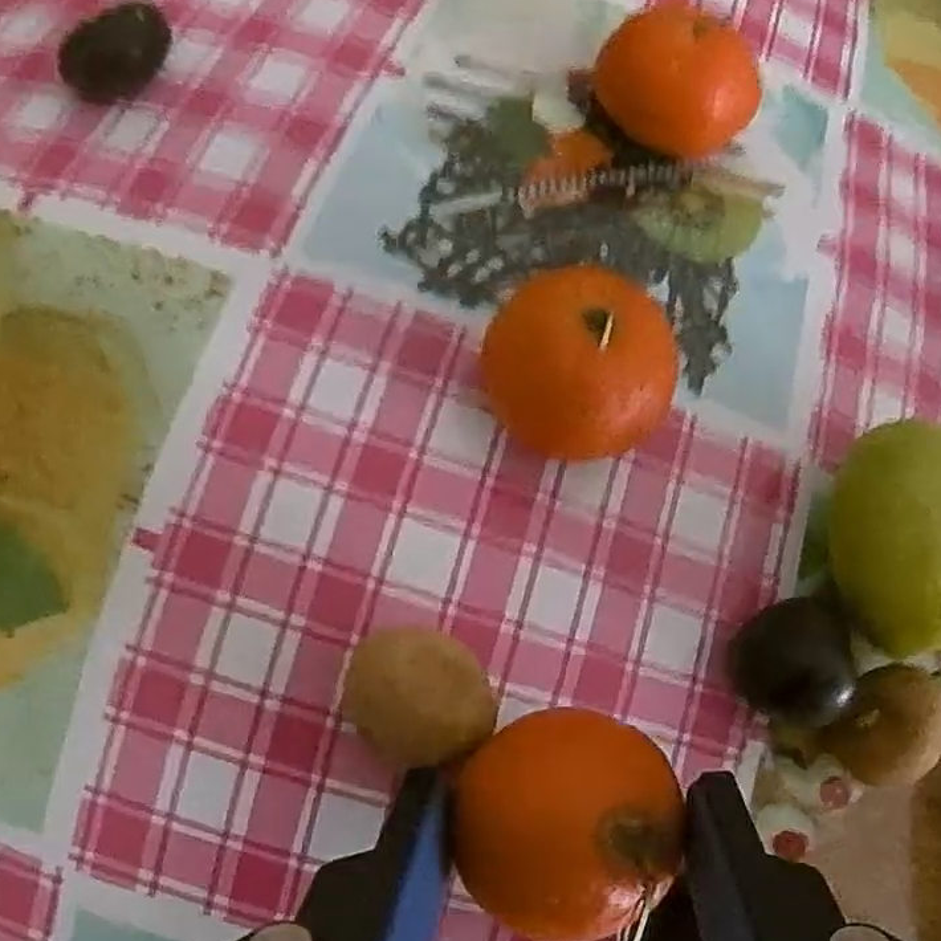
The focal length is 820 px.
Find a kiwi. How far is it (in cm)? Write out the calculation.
Location: (416, 695)
Edges: (365, 743), (468, 649)
Apparent size = √((468 - 365)² + (743 - 649)²) = 139 px
Actual size ≈ 2.3 cm
Distance from the camera = focal length · actual size / apparent size = 820 · 2.3 / 139 = 13.6 cm
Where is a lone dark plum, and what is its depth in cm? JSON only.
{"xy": [111, 49], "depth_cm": 13.0}
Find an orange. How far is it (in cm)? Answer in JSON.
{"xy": [566, 825], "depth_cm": 10.7}
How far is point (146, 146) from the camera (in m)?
0.146
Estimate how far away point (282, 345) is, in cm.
15.0
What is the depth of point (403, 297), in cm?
15.9
